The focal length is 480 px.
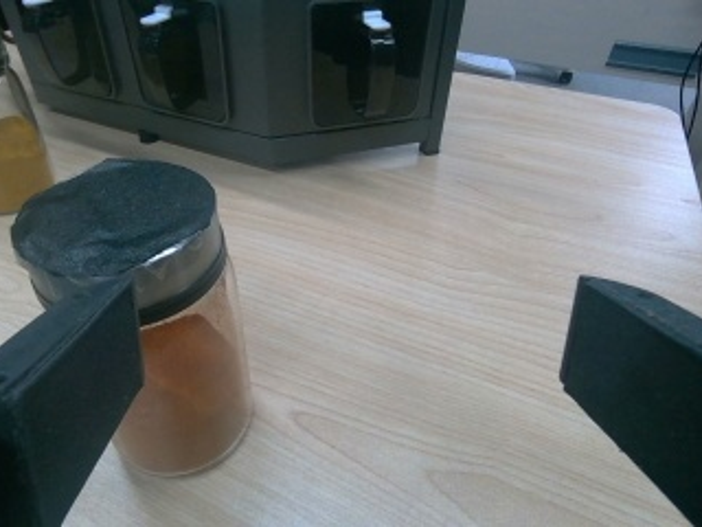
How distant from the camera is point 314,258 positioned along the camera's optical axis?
26.1 cm

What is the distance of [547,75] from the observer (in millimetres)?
1719

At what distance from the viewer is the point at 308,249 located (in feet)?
0.88

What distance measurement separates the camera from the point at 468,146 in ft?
1.23

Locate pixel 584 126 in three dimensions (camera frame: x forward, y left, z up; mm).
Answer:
(409, -191, 113)

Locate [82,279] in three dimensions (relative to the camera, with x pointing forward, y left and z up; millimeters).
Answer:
(95, 56, -3)

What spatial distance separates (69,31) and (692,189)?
1.397 ft

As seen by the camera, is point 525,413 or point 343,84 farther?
point 343,84

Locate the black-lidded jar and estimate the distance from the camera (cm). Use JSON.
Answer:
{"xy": [165, 330], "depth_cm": 11.6}

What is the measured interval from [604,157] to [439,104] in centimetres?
13.5

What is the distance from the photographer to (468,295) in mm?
242

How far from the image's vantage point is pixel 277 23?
25.6 centimetres

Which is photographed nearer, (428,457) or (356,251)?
(428,457)

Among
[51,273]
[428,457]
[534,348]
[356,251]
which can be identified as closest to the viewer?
[51,273]

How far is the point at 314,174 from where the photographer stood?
334 millimetres

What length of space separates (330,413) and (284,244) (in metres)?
0.11

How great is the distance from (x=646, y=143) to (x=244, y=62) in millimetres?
312

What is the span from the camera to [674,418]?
0.07 m
